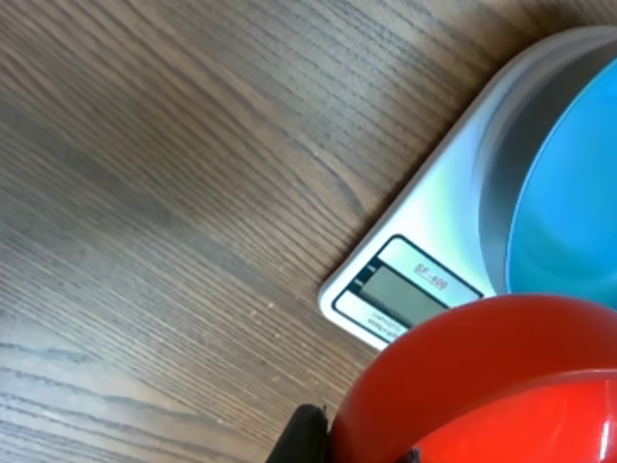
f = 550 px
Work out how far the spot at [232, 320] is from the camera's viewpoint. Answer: 0.306 metres.
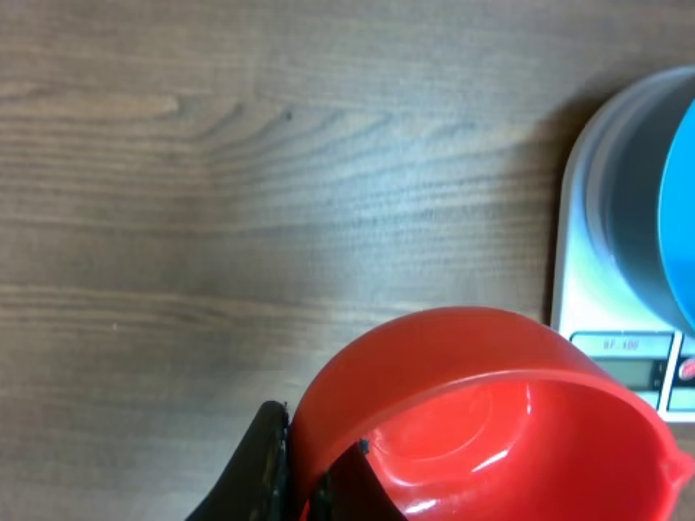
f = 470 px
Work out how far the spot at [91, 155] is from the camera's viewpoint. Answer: 0.276 metres.
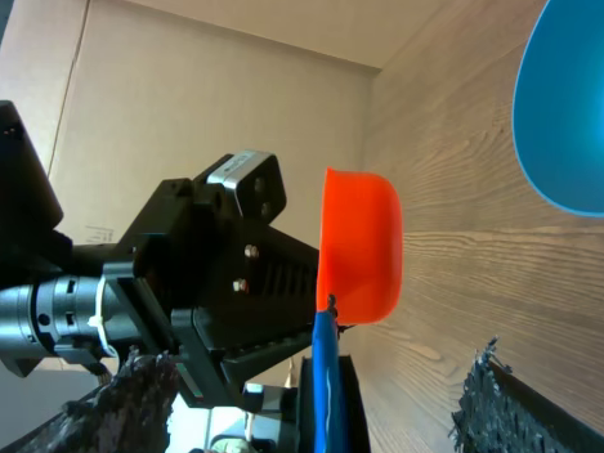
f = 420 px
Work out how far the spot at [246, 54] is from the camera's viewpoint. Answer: 0.898 metres.
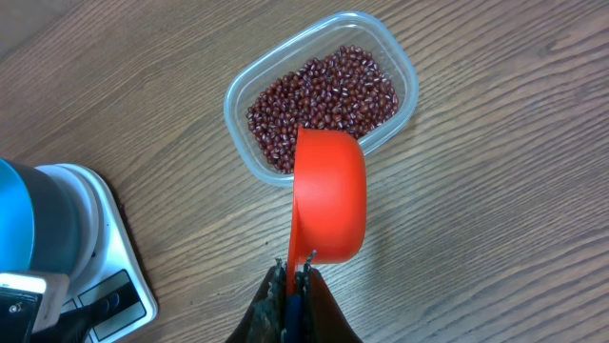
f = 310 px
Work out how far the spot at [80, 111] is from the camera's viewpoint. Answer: 0.402 metres.
